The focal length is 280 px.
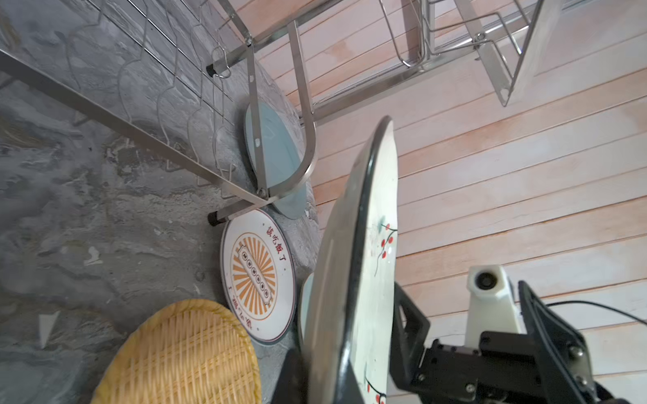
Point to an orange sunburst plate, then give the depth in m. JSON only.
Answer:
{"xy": [259, 275], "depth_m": 0.386}

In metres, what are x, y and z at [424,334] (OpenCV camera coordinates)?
(0.100, 0.124, 0.277)

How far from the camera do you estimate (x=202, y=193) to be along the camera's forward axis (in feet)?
1.10

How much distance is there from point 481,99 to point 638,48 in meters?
0.31

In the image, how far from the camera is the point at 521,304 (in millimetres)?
199

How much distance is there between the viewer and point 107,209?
0.727 ft

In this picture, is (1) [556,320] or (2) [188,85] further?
(2) [188,85]

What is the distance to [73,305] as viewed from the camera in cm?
18.3

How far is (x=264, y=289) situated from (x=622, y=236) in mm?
708

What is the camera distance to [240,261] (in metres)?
0.36

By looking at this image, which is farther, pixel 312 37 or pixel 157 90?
pixel 312 37

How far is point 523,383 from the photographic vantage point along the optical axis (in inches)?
8.29

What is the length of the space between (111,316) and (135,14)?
1.009ft

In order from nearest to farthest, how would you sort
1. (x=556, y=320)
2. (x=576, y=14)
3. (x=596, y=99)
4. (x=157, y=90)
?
(x=556, y=320)
(x=157, y=90)
(x=596, y=99)
(x=576, y=14)

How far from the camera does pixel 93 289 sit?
7.72 inches

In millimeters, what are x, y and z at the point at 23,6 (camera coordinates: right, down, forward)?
(-230, -141, 206)

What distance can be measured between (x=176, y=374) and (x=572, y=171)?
798 millimetres

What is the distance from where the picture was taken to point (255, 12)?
1.812 feet
